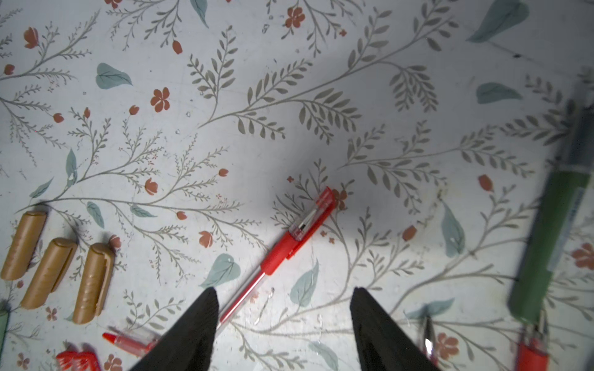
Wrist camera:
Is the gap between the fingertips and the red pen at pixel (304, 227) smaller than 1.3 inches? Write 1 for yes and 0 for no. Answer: 0
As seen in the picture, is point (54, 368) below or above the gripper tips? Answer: below
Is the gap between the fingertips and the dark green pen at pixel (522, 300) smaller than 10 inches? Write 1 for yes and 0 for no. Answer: 1
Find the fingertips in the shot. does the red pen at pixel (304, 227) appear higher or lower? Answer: higher
